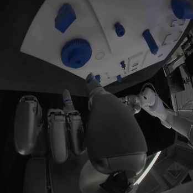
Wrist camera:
the spot at <43, 57> behind the spot at <78, 23> (depth) (centimeters): 2.4
the spot at <78, 23> to the spot at <117, 68> dist (centimeters): 20.2
range to the spot at <43, 45> (centimeters): 9.2
